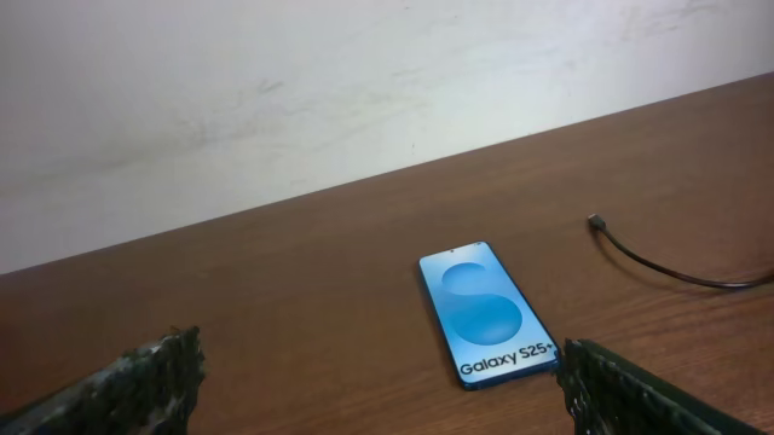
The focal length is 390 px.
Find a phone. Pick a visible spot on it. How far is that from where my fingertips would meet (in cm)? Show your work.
Where the fingertips would meet: at (384, 357), depth ~ 9.5 cm
Phone: at (501, 343), depth ~ 29.4 cm
Forward = object depth - fingertip depth = 29.4 - 9.5 = 19.9 cm
Right of the fingertips ~ 8.6 cm
Down from the fingertips ~ 6.0 cm
Distance = sqrt(forward**2 + right**2 + down**2) = sqrt(19.9**2 + 8.6**2 + 6.0**2) = 22.5 cm
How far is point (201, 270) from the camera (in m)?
0.500
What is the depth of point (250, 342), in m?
0.365
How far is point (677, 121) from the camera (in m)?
0.581
